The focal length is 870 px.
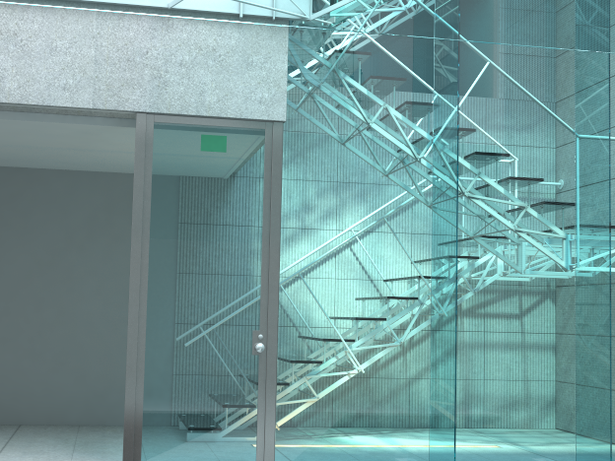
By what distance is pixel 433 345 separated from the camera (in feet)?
17.3

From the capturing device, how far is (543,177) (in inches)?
219

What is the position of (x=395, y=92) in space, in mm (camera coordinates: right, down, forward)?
(536, -846, 5396)

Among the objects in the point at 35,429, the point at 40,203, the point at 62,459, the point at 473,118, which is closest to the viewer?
the point at 62,459

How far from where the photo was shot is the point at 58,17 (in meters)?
4.95

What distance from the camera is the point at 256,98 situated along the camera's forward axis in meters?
5.17

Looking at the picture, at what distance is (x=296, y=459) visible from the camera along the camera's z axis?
5055mm

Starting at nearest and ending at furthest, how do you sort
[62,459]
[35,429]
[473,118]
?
[62,459], [473,118], [35,429]

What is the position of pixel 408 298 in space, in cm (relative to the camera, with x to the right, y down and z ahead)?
(61, 41, 530)

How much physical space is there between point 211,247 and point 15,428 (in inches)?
97.5

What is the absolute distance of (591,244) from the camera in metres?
5.39

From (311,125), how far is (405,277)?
3.52 feet

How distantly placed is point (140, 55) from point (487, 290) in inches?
98.9

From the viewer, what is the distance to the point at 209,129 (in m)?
5.12

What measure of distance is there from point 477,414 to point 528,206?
1.32 metres

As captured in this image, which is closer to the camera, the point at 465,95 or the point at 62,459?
the point at 62,459

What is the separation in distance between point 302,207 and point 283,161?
0.30 metres

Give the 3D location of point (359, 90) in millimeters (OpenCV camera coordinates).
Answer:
(311, -852, 5346)

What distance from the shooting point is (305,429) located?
508 cm

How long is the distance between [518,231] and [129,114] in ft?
8.14

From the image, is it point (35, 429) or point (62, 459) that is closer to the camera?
point (62, 459)

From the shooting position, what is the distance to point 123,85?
16.4 ft

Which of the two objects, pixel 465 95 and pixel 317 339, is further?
pixel 465 95
